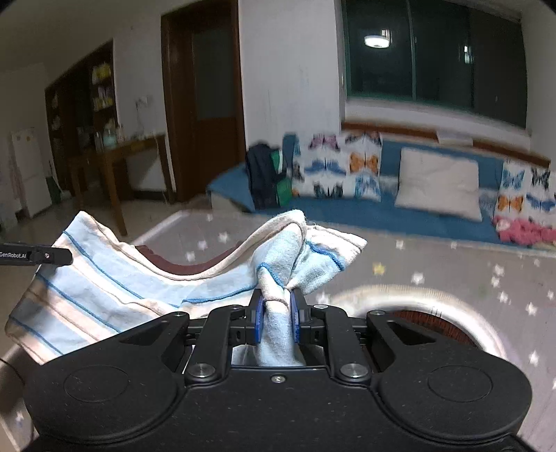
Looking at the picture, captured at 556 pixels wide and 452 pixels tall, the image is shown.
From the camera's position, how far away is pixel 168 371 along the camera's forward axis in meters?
0.052

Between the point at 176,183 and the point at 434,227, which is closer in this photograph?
the point at 434,227

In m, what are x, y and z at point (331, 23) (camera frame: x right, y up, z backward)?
(0.395, 1.552, -1.452)

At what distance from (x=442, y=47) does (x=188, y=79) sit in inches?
102.89

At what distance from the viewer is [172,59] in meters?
1.979

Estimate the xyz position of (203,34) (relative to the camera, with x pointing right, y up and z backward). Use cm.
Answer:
(-75.8, 197.9, -199.3)

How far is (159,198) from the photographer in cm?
270.3

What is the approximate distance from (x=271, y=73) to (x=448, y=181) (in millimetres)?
1525

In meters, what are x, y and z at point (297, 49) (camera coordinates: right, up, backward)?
(0.146, 1.384, -1.631)

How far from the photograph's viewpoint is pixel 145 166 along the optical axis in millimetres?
2581

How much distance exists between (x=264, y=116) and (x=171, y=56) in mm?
1221

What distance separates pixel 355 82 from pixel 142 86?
2200mm

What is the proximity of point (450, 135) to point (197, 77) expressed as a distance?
240.1cm

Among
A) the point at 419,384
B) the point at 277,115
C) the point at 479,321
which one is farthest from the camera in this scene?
the point at 277,115

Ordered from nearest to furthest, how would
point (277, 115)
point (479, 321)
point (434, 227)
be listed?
point (479, 321) < point (434, 227) < point (277, 115)

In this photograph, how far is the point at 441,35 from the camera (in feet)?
5.321

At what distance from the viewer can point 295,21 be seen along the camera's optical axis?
4.972 feet

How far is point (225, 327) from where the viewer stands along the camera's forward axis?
80 millimetres

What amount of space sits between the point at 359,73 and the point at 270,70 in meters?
0.957

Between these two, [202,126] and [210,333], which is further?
[202,126]

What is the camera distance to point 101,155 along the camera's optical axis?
5.746ft

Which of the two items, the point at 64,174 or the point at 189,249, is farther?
the point at 64,174

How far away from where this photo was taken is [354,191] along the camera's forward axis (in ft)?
5.196
